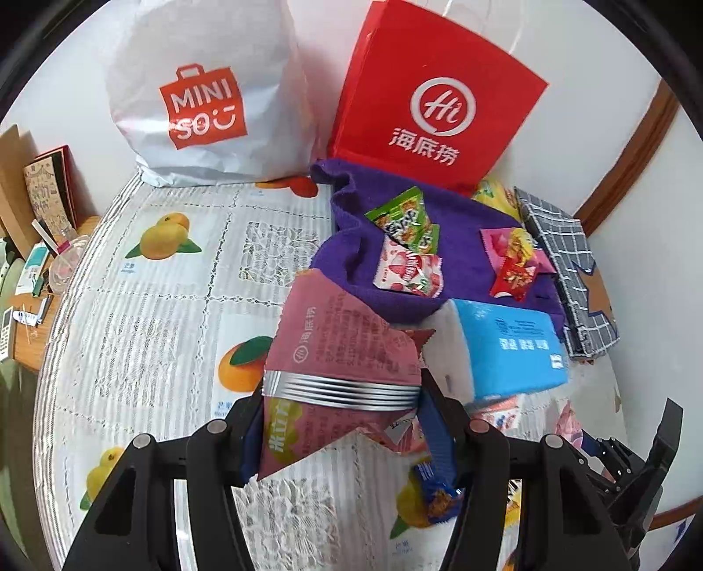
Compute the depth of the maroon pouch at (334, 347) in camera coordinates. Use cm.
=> 8.5 centimetres
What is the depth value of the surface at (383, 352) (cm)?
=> 9.0 centimetres
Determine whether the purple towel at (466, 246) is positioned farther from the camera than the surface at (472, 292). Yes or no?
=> Yes
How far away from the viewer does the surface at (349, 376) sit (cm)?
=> 8.2 centimetres
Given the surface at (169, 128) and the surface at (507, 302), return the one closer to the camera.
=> The surface at (169, 128)
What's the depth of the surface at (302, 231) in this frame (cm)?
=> 27.9 centimetres
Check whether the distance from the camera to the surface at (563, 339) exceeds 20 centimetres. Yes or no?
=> Yes
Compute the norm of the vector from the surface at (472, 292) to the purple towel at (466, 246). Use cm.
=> 8.2 centimetres
